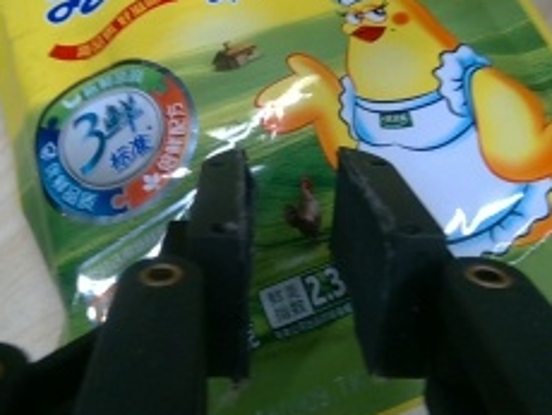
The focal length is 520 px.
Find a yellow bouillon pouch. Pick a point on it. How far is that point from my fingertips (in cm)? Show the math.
Where the fingertips would meet: pixel (291, 195), depth ≈ 11.4 cm
Yellow bouillon pouch: pixel (219, 10), depth ≈ 13.6 cm
Forward = object depth − fingertip depth = 13.6 − 11.4 = 2.2 cm
Right of the fingertips ≈ -1.7 cm
Down from the fingertips ≈ -4.7 cm
Distance = √(forward² + right² + down²) = √(2.2² + (-1.7)² + (-4.7)²) = 5.5 cm
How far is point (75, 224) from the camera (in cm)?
11.9
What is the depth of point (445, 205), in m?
0.110
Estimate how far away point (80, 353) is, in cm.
6.6
